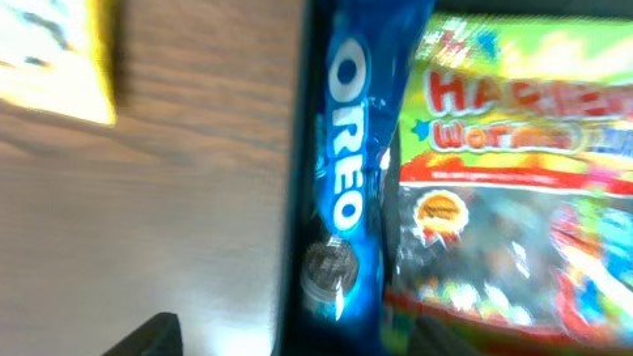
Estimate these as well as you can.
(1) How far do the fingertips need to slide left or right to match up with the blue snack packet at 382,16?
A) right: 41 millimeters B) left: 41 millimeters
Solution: A) right: 41 millimeters
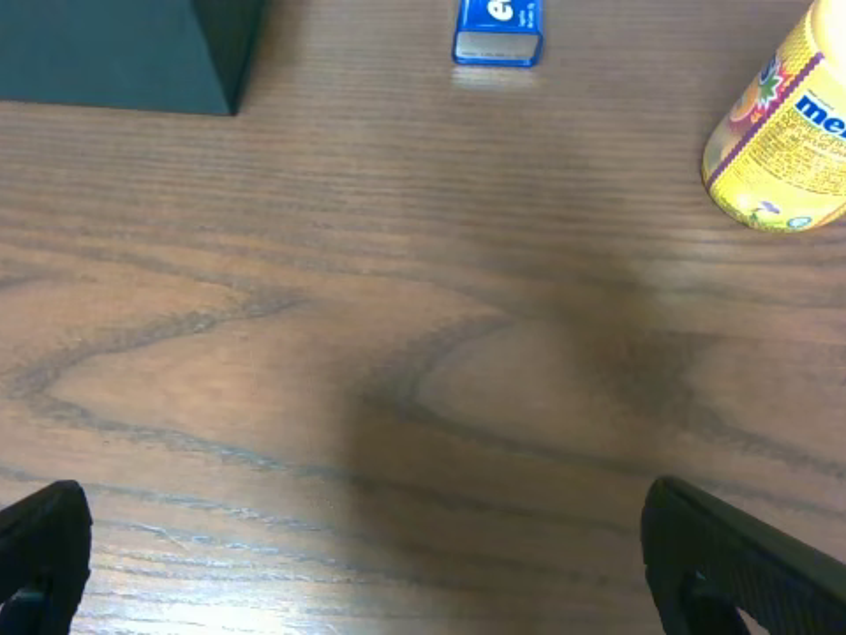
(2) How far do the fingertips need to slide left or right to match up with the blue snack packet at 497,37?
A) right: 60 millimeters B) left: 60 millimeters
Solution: A) right: 60 millimeters
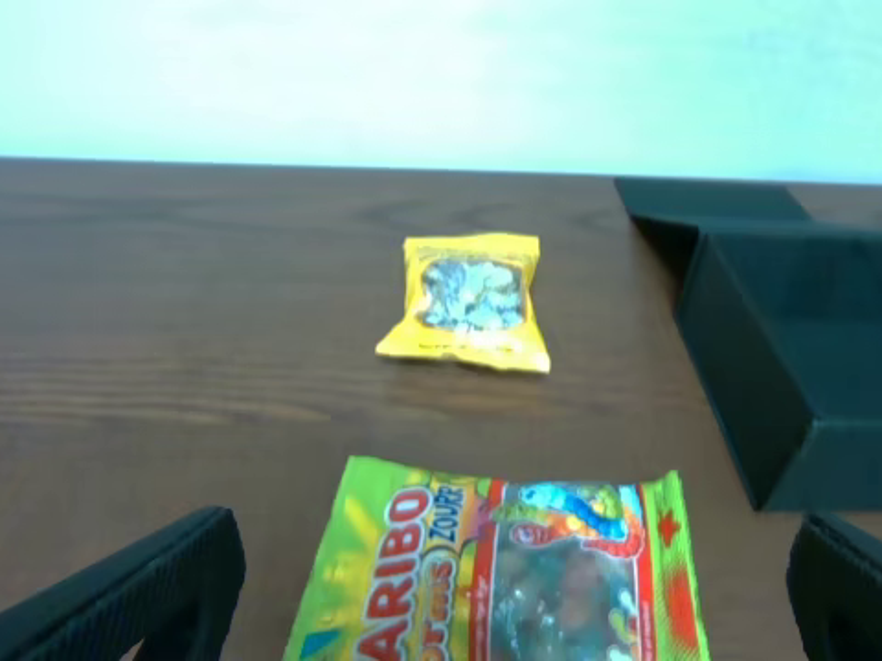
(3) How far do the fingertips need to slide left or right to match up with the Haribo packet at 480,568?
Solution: left: 14 millimeters
